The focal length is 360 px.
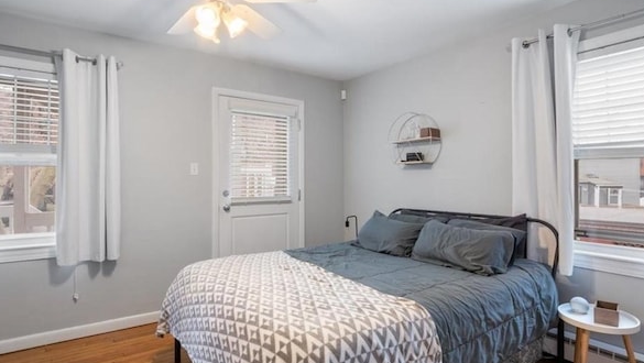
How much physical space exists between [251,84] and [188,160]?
40.6 inches

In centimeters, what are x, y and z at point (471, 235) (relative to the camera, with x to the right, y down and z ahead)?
(102, 37, 245)

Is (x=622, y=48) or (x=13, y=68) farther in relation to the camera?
(x=13, y=68)

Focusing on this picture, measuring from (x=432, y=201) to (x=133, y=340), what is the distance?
2807 millimetres

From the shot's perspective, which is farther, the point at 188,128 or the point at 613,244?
the point at 188,128

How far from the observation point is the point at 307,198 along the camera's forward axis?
419cm

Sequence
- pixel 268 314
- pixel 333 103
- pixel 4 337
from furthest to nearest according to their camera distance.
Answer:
1. pixel 333 103
2. pixel 4 337
3. pixel 268 314

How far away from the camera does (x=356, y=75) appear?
165 inches

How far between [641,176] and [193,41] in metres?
3.50

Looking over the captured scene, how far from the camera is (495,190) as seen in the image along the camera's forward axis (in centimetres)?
293

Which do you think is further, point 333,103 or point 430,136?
point 333,103

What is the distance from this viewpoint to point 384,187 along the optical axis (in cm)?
394

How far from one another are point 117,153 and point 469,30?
304cm

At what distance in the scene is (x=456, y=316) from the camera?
1.76m

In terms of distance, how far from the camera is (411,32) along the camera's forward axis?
2978 millimetres

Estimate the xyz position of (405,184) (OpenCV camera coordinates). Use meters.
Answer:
(0.86, 0.03, 3.69)

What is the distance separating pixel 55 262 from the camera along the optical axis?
2.84 meters

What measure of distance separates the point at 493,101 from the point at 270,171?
2278mm

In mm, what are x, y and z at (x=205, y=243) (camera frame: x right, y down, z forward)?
(-1132, 604, 3510)

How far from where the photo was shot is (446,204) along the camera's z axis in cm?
330

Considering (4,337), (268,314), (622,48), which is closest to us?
(268,314)

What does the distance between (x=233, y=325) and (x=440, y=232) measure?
65.5 inches

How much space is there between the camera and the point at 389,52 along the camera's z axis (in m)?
3.44
